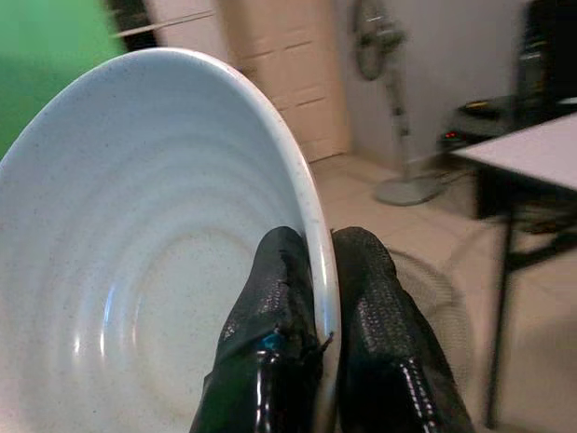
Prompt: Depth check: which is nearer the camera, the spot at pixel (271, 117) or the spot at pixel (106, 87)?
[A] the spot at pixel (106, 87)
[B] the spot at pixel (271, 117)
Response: [B] the spot at pixel (271, 117)

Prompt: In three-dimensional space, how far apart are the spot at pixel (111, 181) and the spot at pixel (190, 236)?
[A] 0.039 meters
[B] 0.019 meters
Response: [A] 0.039 meters

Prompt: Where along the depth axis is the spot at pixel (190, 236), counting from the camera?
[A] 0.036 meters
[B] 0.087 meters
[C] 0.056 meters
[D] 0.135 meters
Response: [D] 0.135 meters

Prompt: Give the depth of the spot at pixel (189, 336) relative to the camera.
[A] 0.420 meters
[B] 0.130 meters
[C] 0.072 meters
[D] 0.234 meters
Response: [B] 0.130 meters

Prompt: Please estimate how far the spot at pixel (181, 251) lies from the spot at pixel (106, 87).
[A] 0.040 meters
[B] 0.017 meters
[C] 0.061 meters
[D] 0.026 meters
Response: [C] 0.061 meters

